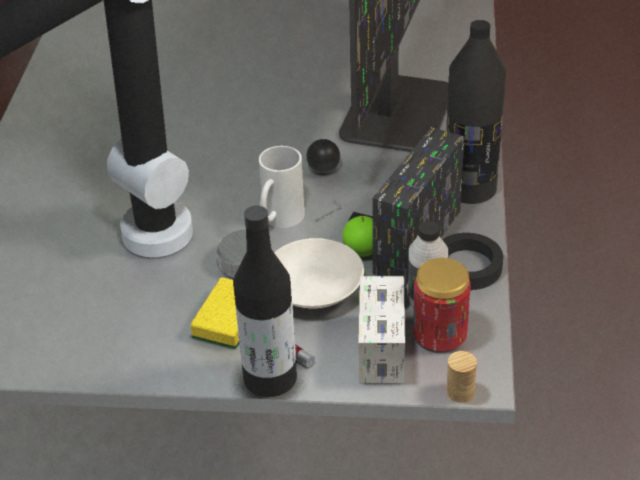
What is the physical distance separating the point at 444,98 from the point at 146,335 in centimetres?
75.5

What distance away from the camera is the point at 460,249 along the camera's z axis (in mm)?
1903

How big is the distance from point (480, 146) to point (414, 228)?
207 millimetres

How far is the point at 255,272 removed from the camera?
1.55 m

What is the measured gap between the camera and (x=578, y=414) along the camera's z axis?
113.22 inches

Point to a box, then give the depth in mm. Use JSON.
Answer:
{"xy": [381, 330], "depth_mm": 1663}

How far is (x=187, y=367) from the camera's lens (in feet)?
5.69

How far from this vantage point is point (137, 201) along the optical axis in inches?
73.83

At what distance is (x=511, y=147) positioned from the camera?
12.083 feet

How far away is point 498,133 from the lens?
1922 mm

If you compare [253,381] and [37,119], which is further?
[37,119]

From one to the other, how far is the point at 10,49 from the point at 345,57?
82.3 centimetres

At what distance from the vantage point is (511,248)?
333.3 cm

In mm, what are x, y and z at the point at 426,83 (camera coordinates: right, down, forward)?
(197, -290, 2247)

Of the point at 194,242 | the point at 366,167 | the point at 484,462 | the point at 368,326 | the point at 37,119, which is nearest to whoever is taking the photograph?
the point at 368,326

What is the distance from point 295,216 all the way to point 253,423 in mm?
1053

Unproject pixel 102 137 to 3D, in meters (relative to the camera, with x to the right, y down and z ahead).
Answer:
(-0.389, -0.183, 2.168)

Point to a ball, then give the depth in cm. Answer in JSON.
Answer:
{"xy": [323, 156], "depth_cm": 202.7}

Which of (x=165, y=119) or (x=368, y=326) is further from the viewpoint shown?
(x=165, y=119)
